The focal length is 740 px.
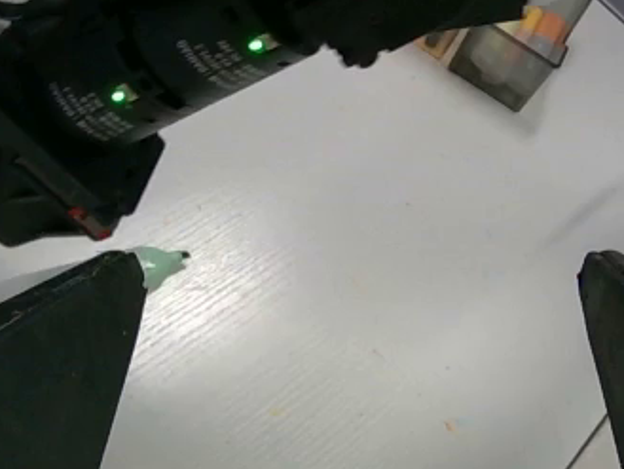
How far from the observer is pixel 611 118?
2.146ft

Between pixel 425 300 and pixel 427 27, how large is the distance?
0.287 metres

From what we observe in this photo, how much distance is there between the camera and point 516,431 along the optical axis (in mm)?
455

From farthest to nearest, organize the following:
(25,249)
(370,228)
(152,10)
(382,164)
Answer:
1. (382,164)
2. (370,228)
3. (25,249)
4. (152,10)

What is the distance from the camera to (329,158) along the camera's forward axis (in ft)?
1.713

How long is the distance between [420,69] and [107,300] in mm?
505

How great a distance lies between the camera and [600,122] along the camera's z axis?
64.5cm

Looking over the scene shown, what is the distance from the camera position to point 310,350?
1.447ft

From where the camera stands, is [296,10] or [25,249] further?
[25,249]

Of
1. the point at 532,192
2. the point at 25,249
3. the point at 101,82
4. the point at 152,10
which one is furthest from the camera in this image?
the point at 532,192

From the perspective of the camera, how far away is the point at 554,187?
1.909 feet

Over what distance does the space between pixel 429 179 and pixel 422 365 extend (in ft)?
0.486

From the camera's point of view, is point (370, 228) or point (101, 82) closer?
point (101, 82)

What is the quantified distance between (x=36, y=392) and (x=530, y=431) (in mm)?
399

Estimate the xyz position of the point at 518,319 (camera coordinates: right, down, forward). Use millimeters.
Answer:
(141, 58, 500)

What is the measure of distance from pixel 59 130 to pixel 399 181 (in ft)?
0.963

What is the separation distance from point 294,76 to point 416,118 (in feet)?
0.327

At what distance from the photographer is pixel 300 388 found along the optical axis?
42.7 cm

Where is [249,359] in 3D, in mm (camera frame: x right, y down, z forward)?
(-34, 69, 427)

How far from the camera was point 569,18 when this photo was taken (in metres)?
0.635

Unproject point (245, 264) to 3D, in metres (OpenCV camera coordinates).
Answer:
(-0.039, 0.018, 0.458)

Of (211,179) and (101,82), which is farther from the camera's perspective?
(211,179)

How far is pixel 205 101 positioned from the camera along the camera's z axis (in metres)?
0.268
